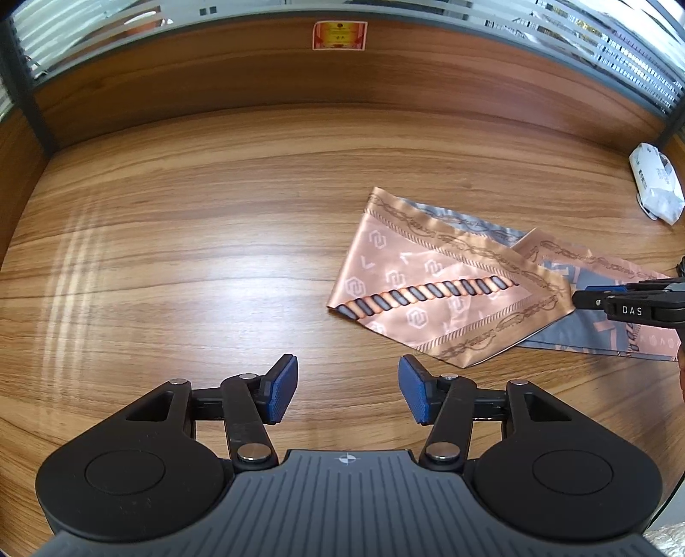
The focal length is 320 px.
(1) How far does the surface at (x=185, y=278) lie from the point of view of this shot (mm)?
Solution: around 256 millimeters
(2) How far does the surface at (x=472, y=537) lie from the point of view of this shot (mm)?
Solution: around 37 millimeters
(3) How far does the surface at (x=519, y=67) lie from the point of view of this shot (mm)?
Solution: around 331 millimeters
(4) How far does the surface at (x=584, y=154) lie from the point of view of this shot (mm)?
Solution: around 412 millimeters
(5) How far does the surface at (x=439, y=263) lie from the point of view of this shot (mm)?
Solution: around 284 millimeters
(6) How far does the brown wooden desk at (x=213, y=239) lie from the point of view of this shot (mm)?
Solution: around 275 millimeters
